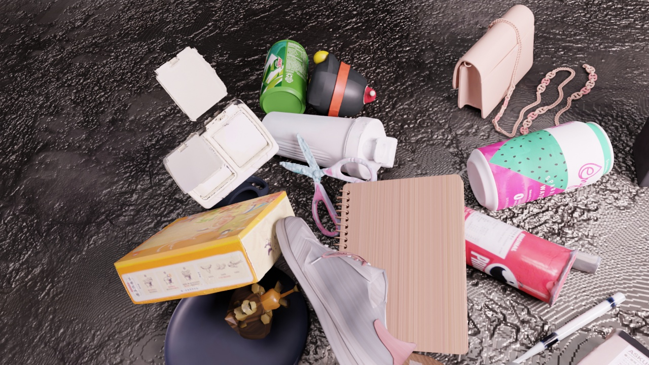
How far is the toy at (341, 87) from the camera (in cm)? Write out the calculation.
Endpoints: (306, 95), (376, 95)
Real size ≈ 12.1 cm
Size in pixels = 376 - 306 = 70 px
Focal length ≈ 470 px
Distance = focal length · real size / size in pixels = 470 · 12.1 / 70 = 81.2 cm
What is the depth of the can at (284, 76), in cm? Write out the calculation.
Endpoints: (287, 39), (282, 112)
Real size ≈ 13.5 cm
Size in pixels = √((287 - 282)² + (112 - 39)²) = 73 px
Distance = focal length · real size / size in pixels = 470 · 13.5 / 73 = 86.9 cm
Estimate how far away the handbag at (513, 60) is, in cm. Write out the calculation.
Endpoints: (534, 20), (457, 105)
Real size ≈ 17.6 cm
Size in pixels = √((534 - 457)² + (105 - 20)²) = 115 px
Distance = focal length · real size / size in pixels = 470 · 17.6 / 115 = 71.9 cm
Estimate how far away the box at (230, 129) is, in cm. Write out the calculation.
Endpoints: (155, 71), (248, 178)
Real size ≈ 18.4 cm
Size in pixels = √((248 - 155)² + (178 - 71)²) = 142 px
Distance = focal length · real size / size in pixels = 470 · 18.4 / 142 = 60.9 cm
